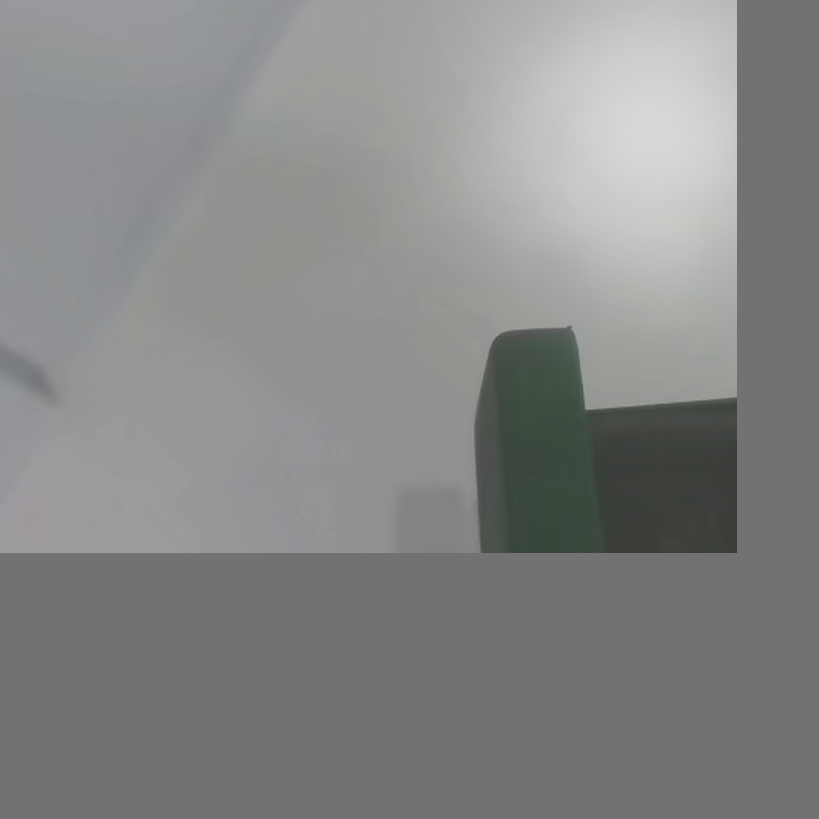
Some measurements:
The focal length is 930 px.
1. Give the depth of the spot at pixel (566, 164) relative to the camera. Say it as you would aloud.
thirty-seven centimetres
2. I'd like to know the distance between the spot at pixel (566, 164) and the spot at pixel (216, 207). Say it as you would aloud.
fifteen centimetres
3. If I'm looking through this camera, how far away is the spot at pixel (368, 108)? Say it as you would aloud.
forty-one centimetres
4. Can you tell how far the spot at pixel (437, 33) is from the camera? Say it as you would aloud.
forty-two centimetres
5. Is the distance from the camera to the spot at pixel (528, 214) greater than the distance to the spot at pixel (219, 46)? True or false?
false
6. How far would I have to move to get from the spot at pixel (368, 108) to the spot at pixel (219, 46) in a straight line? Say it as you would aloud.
eight centimetres
